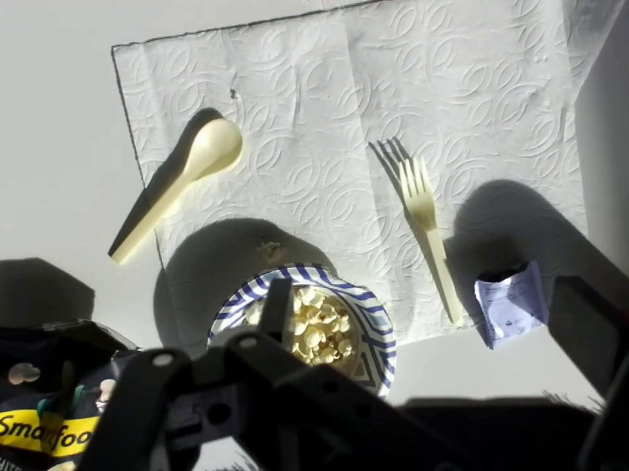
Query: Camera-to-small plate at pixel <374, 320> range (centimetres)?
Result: 37.2
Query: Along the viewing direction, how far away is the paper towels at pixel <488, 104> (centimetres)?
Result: 39.2
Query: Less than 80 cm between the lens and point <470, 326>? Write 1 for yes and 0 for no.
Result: 1
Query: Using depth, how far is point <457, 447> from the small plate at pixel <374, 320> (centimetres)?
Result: 30.0
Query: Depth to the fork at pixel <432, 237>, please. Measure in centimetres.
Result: 39.5
